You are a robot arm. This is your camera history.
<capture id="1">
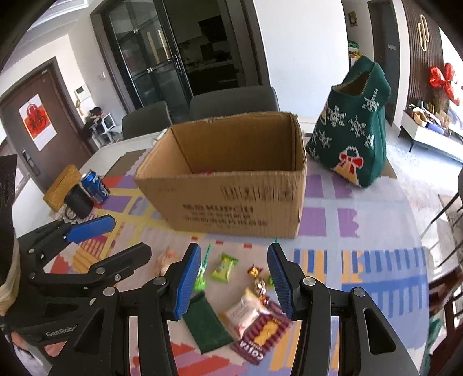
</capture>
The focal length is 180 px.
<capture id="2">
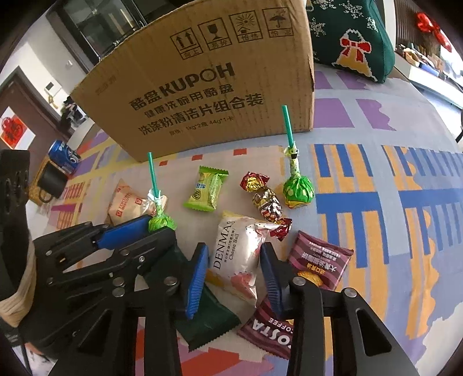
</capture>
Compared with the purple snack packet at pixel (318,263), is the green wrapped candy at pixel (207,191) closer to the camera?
no
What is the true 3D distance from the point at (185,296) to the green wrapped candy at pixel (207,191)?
3.9 inches
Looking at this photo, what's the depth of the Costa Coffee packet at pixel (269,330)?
3.7 inches
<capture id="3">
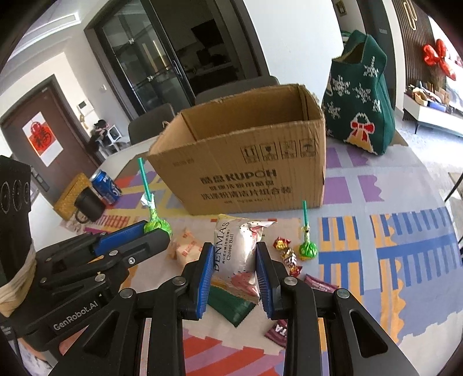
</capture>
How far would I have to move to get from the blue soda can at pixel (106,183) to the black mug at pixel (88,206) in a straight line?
4.3 inches
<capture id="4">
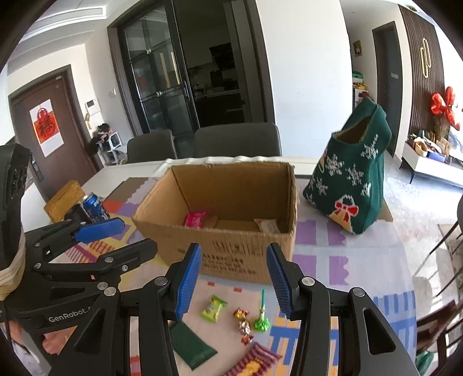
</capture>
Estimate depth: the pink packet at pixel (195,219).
14.3 inches
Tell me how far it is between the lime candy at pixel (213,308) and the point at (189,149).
69.6 inches
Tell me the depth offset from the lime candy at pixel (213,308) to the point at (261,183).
2.6 inches
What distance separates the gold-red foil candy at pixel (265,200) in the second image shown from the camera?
5.0 inches
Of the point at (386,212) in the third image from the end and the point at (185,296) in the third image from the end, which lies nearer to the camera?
the point at (185,296) in the third image from the end
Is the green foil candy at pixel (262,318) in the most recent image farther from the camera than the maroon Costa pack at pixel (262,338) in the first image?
yes
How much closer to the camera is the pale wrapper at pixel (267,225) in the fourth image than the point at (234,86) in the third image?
10.8 inches
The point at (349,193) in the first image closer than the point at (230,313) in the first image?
no
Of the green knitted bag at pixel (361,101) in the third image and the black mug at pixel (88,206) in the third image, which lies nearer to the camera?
the green knitted bag
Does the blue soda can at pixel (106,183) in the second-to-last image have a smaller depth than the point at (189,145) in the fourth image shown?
yes
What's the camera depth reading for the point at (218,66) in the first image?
100.7 inches
